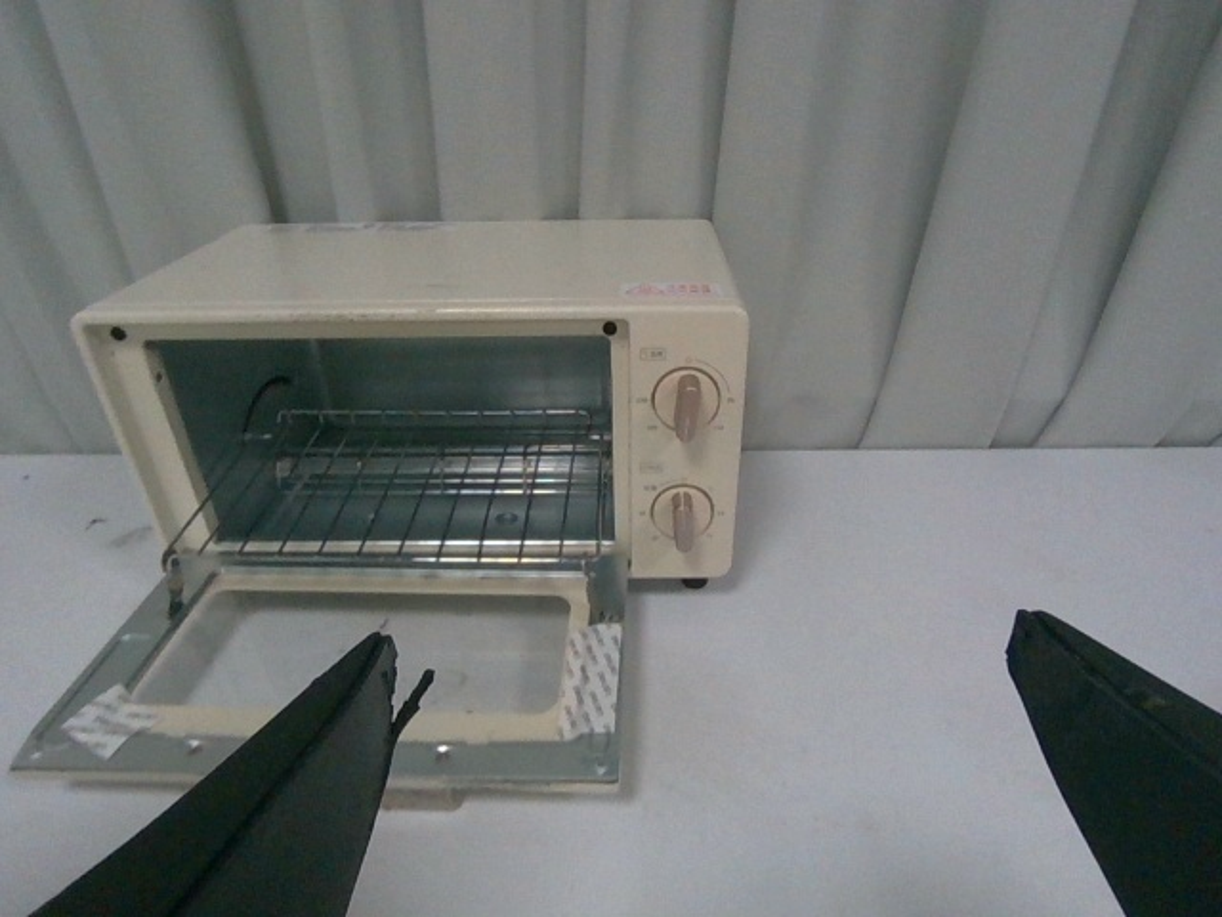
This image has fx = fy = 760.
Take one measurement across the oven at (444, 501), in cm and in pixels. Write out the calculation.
Real span ~ 34.7 cm
Endpoints: (144, 491), (733, 512)
Span in the image = sqrt((733 - 144)**2 + (512 - 491)**2) = 589 px
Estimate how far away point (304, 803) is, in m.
0.08
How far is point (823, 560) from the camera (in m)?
0.56
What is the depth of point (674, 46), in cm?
51.0
